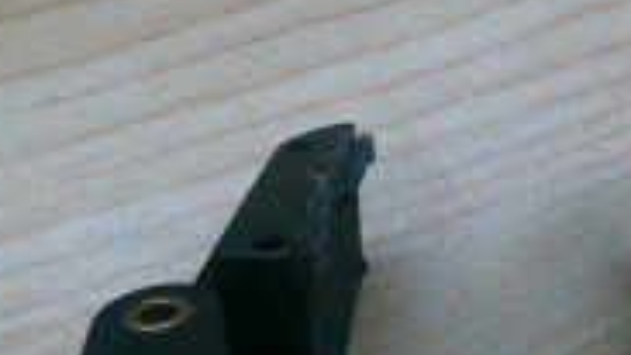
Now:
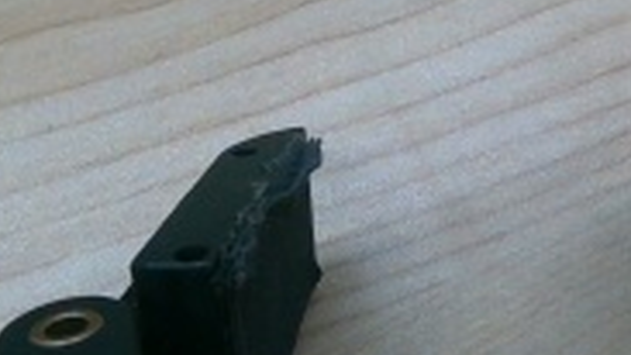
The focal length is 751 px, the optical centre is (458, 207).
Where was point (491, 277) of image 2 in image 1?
[467, 248]
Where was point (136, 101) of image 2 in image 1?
[134, 76]
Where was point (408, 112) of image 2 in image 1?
[395, 89]
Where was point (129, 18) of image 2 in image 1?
out of view
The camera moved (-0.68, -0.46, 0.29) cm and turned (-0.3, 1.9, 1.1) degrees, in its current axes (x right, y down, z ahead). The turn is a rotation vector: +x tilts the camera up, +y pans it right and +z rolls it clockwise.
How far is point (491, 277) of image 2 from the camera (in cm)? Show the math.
Match in image 1: (467, 248)
Lens distortion: small
With the camera's turn undone = (467, 248) rotated by (0.3, -1.9, -1.1) degrees = (443, 244)
Parallax in x = 443 − 491 = -48 px
Pixels from centre = 443 − 458 = -15 px
Depth = (focal length × move right − pixels from centre × move ahead) / parallax = (751 × (-0.68) − (-15) × 0.29) / (-48) = (-510.68 − (-4.35)) / (-48) = -506.33 / (-48) = 10.5 cm
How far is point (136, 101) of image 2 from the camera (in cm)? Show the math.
Match in image 1: (134, 76)
Lens distortion: small
With the camera's turn undone = (134, 76) rotated by (0.3, -1.9, -1.1) degrees = (101, 77)
Parallax in x = 101 − 136 = -35 px
Pixels from centre = 101 − 458 = -357 px
Depth = (focal length × move right − pixels from centre × move ahead) / parallax = (751 × (-0.68) − (-357) × 0.29) / (-35) = (-510.68 − (-103.53)) / (-35) = -407.15 / (-35) = 11.6 cm
